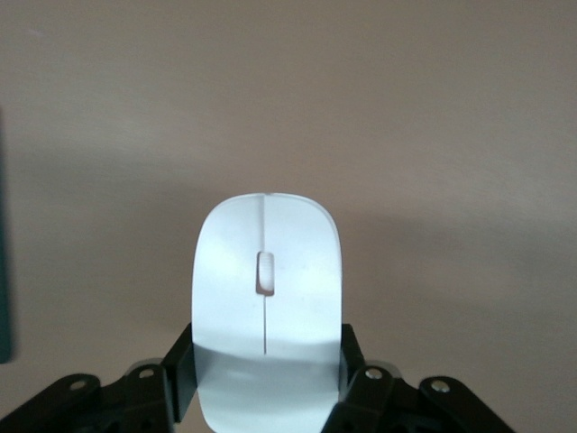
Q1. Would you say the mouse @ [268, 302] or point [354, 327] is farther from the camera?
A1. point [354, 327]

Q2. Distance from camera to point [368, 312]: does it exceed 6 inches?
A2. yes

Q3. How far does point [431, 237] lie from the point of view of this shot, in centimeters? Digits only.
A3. 25.2

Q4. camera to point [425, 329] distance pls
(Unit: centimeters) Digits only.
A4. 25.9

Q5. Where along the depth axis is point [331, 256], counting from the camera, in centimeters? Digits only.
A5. 12.6

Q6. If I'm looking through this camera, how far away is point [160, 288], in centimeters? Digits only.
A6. 26.8

